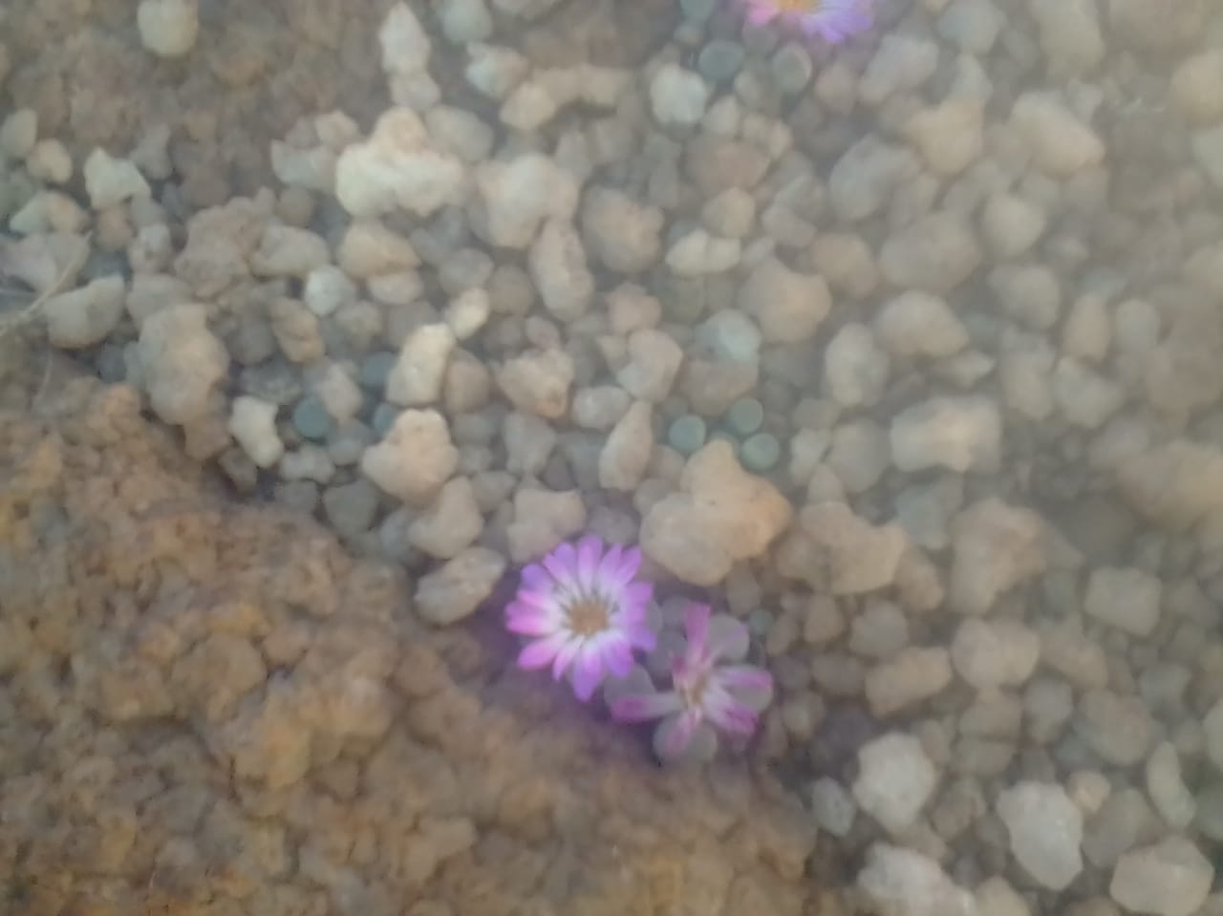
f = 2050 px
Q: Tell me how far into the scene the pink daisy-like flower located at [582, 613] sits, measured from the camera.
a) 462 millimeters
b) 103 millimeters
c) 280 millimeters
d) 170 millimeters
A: c
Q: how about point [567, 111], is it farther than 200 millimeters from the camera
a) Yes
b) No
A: a
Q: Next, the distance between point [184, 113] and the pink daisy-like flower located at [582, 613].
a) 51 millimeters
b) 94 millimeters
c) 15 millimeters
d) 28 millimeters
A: b
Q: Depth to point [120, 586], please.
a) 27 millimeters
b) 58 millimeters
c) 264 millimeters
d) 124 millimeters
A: c
